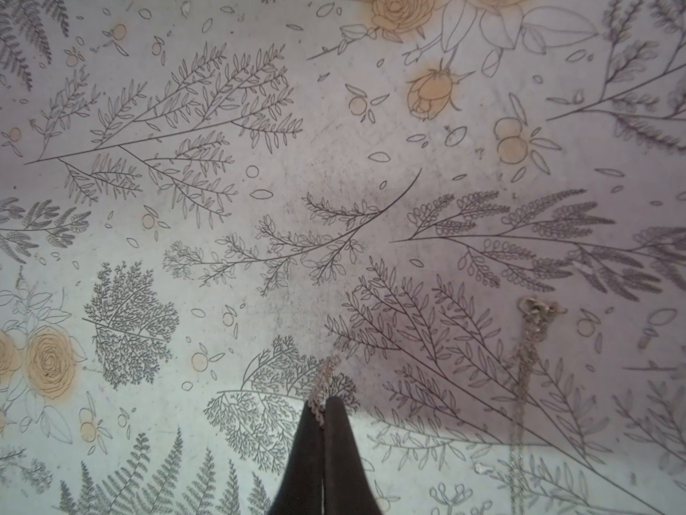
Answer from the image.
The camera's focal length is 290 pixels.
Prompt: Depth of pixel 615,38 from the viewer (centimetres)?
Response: 10.6 cm.

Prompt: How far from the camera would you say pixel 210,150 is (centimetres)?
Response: 12.6 cm.

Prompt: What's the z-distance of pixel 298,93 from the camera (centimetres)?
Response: 12.0 cm.

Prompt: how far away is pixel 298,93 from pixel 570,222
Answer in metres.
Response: 0.115 m.

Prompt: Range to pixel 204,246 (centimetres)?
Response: 12.8 cm.

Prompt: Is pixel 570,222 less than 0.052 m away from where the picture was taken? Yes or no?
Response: No.

